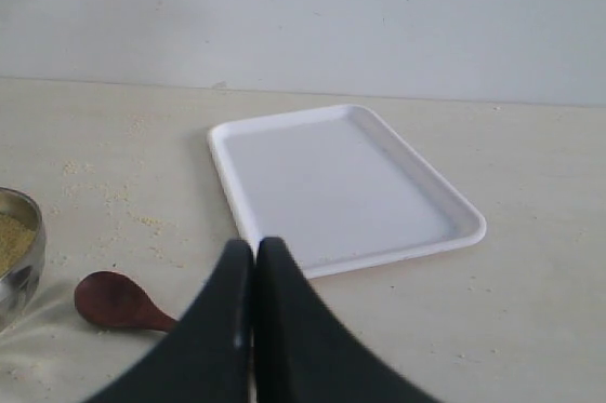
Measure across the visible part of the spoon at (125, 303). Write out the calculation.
Actual size ≈ 3.9 cm
Opposite edges: (124, 329), (127, 276)
Size in pixels = sqrt((127 - 124)^2 + (329 - 276)^2) = 53 px
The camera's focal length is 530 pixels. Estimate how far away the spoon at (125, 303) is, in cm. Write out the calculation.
Distance = focal length * actual size / size in pixels = 530 * 3.9 / 53 = 39.0 cm
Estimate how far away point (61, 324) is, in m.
0.373
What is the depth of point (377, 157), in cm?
55.1
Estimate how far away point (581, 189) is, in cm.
49.1
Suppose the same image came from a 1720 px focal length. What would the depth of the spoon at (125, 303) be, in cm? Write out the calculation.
Distance = focal length * actual size / size in pixels = 1720 * 3.9 / 53 = 126.6 cm
